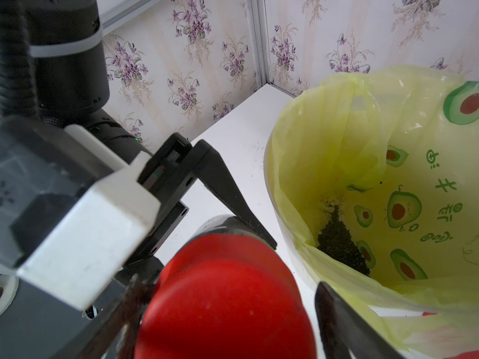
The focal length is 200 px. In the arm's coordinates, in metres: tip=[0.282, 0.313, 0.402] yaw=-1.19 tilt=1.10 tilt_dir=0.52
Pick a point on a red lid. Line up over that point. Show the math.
Red lid: at (225, 309)
Where the gripper would land: (227, 293)
Error right in the image: about 0.007 m
Error up in the image: about -0.009 m
Image right, in the arm's axes = (cos(yaw), sin(yaw)) = (cos(-1.19), sin(-1.19)) = (0.372, -0.928)
Image up, in the arm's axes = (-sin(yaw), cos(yaw)) = (0.928, 0.372)
Move = error right * image right + error up * image up = 0.007 * (0.372, -0.928) + (-0.009) * (0.928, 0.372) = (-0.006, -0.010) m
Target = tip + move = (0.282, 0.313) + (-0.006, -0.010) = (0.276, 0.303) m
Length of the move = sqrt((-0.006)^2 + (-0.010)^2) = 0.012 m
Lined up already (within 0.02 m)? 0.012 < 0.02, so yes
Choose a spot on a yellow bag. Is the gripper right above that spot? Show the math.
Yellow bag: at (390, 144)
Where the gripper would land: (227, 293)
Error right in the image: about 0.207 m
Error up in the image: about 0.203 m
Image right, in the arm's axes = (cos(yaw), sin(yaw)) = (cos(-1.19), sin(-1.19)) = (0.372, -0.928)
Image up, in the arm's axes = (-sin(yaw), cos(yaw)) = (0.928, 0.372)
Move = error right * image right + error up * image up = 0.207 * (0.372, -0.928) + 0.203 * (0.928, 0.372) = (0.265, -0.117) m
Target = tip + move = (0.282, 0.313) + (0.265, -0.117) = (0.547, 0.196) m
Length of the move = sqrt(0.265^2 + (-0.117)^2) = 0.290 m
Lined up (within 0.02 m)? 0.290 >= 0.02, so no
